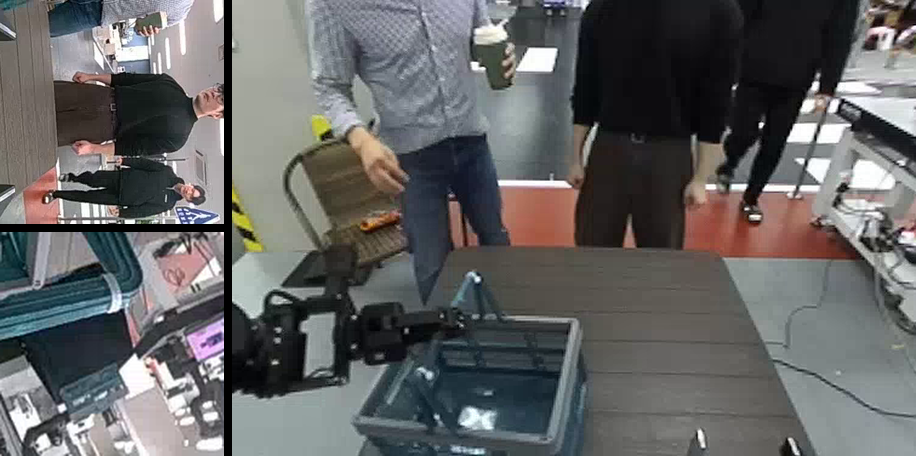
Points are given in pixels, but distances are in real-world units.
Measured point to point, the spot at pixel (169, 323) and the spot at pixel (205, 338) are 0.3 metres apart.
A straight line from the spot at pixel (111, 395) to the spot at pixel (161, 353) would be 0.6 metres long.
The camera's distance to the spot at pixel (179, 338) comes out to 2.2 metres.
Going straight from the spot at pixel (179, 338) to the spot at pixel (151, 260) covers 0.5 metres.
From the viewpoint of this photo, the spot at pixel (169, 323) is 2.1 metres away.
